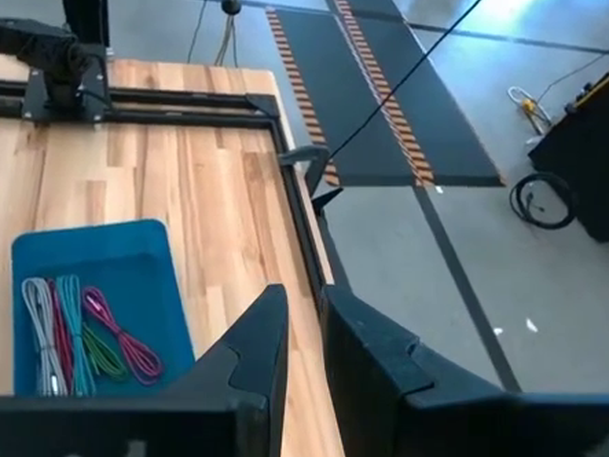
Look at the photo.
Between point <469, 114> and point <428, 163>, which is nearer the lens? Looking at point <428, 163> and point <469, 114>, what sits nearer the lens is point <428, 163>.
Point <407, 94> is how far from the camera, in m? Measured from the camera, point <407, 94> is 2.77 m away.
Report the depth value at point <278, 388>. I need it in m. In camera coordinates, point <278, 388> has a depth of 0.07 m.
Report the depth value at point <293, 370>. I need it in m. The distance from the camera to point <293, 370> is 0.60 m.
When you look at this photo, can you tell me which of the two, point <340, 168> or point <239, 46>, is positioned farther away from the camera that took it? Of point <340, 168> and point <239, 46>, the one with the larger depth is point <239, 46>.
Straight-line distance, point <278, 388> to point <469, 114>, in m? The vector from point <278, 388> to point <469, 114> has a length of 3.05 m.
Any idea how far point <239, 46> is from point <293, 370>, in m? The real-world distance between point <239, 46> and point <293, 370> is approximately 2.32 m.
